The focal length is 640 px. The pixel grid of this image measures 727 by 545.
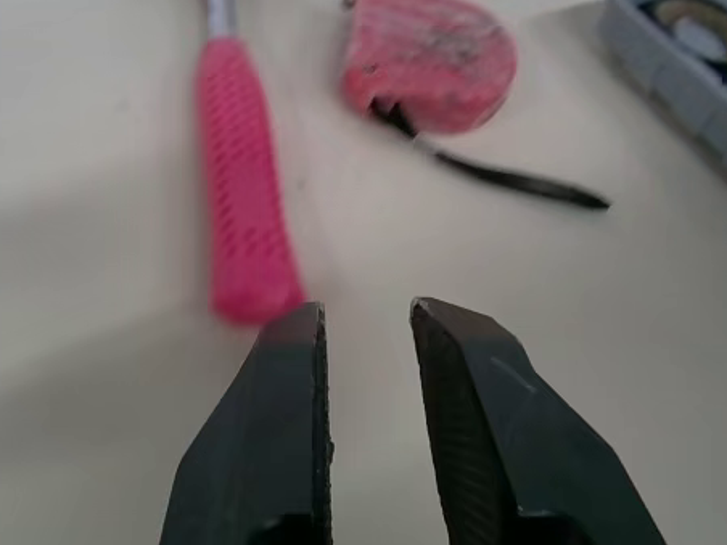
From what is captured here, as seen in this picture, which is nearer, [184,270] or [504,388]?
[504,388]

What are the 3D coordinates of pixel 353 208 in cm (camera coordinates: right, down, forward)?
(-0.3, -1.7, 17.1)

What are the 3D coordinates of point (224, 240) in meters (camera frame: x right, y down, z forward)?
(-0.032, -0.008, 0.146)

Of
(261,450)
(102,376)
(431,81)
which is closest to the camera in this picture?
(261,450)

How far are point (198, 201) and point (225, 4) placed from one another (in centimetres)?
8.4

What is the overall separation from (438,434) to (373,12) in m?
0.17

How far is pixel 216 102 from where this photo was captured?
17.0 centimetres

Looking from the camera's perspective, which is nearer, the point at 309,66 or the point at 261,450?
the point at 261,450

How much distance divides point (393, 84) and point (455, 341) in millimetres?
132

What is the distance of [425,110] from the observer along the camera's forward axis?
0.20 m

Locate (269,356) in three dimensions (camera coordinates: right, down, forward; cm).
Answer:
(-1.1, 1.0, 7.6)

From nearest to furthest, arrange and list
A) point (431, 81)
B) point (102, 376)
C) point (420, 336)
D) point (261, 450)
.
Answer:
point (261, 450), point (420, 336), point (102, 376), point (431, 81)

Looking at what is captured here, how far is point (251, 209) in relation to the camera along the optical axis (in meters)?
0.15

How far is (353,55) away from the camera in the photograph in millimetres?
198

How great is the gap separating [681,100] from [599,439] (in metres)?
0.18

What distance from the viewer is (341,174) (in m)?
0.18

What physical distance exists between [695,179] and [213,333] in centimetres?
15.4

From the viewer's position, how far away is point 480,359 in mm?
76

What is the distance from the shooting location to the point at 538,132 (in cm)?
20.1

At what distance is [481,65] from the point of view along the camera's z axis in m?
0.20

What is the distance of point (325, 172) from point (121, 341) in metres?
0.07

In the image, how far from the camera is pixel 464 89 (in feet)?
0.65

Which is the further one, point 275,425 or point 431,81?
point 431,81
